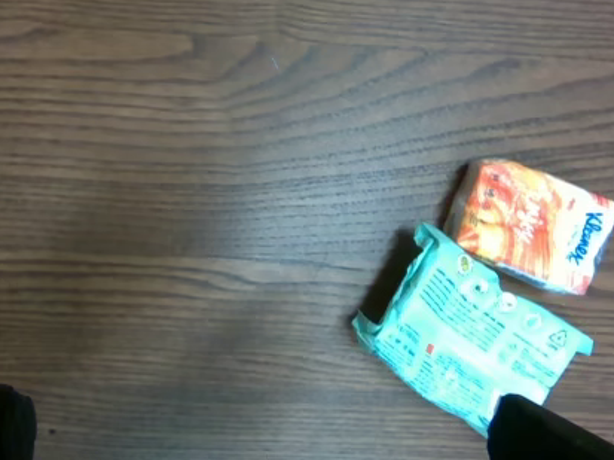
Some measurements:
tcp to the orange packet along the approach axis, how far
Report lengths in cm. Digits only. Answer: 15.9
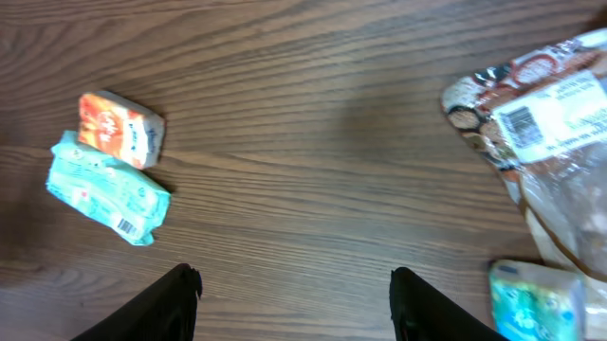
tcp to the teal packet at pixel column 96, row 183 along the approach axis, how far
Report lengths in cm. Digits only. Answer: 19.4
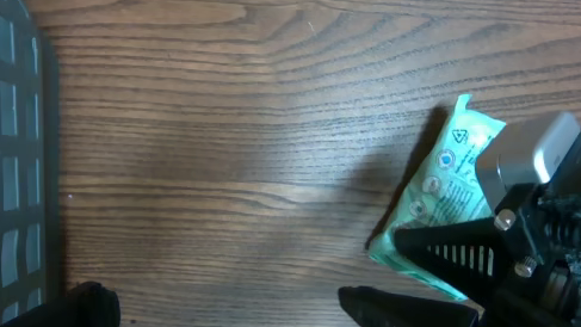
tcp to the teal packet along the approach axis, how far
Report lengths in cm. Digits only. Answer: 14.4
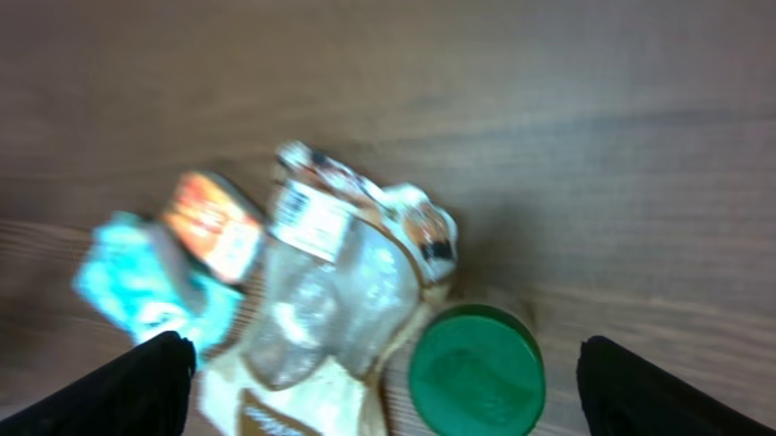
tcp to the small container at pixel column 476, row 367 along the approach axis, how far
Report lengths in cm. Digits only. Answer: 7.6
